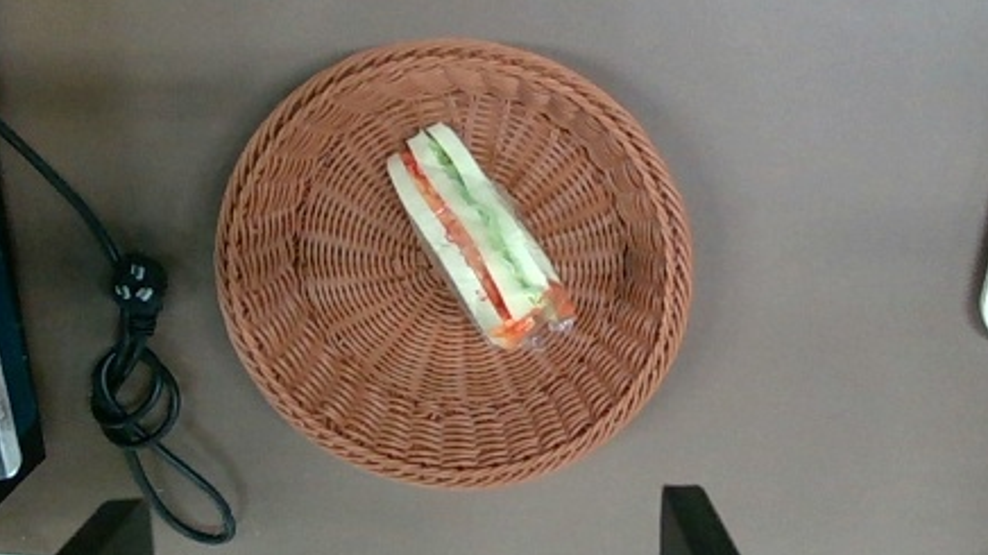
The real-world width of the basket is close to 11.4 in.
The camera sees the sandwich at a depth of 19.1 in.
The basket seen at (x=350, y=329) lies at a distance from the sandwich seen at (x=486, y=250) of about 6.2 in.
